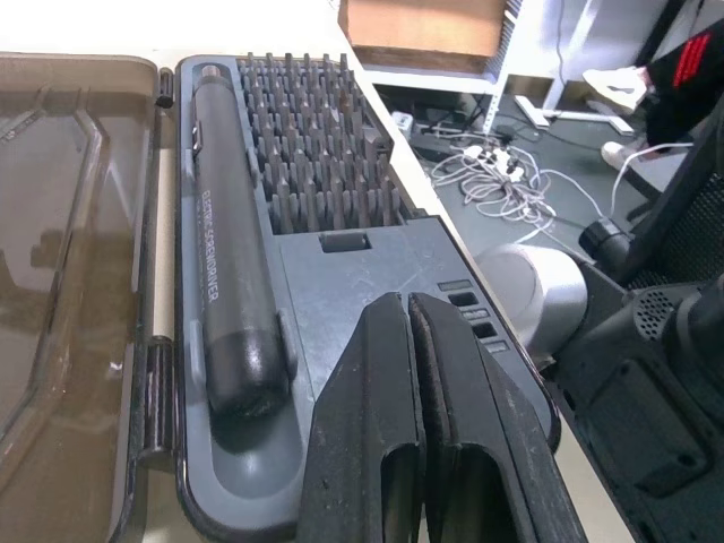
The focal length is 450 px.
**Question:** How far off is the surface at column 215, row 110 from whoever took this picture?
**Answer:** Somewhere near 19.5 centimetres.

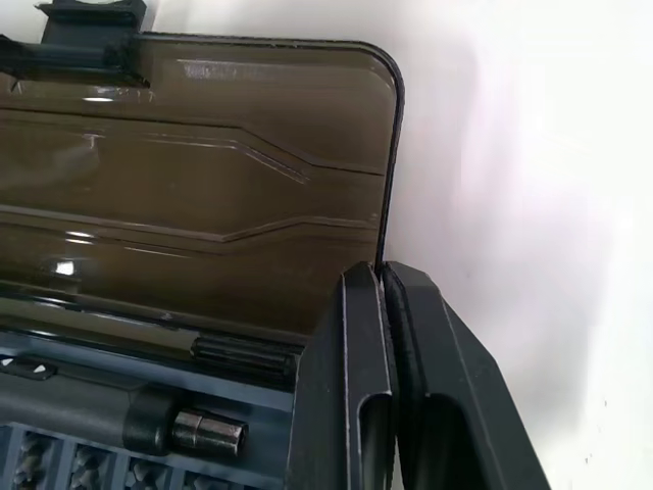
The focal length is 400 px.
**Question:** How far off is the surface at column 620, row 385 from whoever took this picture?
**Answer:** Somewhere near 10.1 centimetres.

